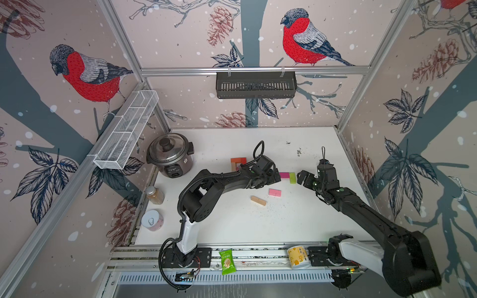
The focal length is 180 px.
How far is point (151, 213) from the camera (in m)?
0.82
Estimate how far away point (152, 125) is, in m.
1.12
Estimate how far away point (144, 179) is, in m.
1.02
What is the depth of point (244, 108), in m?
1.17
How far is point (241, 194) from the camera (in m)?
0.92
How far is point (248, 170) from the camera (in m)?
0.72
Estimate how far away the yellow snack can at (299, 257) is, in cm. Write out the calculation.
Real span ≈ 7.7 cm
Endpoints: (289, 257), (309, 257)
Span in pixels = 309 − 289 = 20 px
Depth = focal length × real span / span in pixels = 180 × 7.7 / 20 = 69.3 cm
